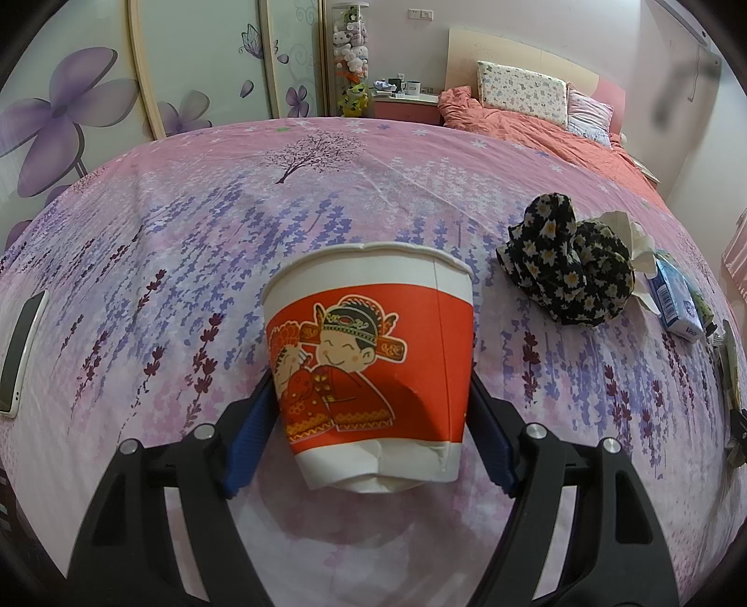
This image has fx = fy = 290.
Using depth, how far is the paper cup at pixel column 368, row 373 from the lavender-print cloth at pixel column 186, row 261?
16.8 centimetres.
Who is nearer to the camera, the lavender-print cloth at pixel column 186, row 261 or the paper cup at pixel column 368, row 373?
The paper cup.
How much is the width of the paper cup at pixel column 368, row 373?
6.8 centimetres.
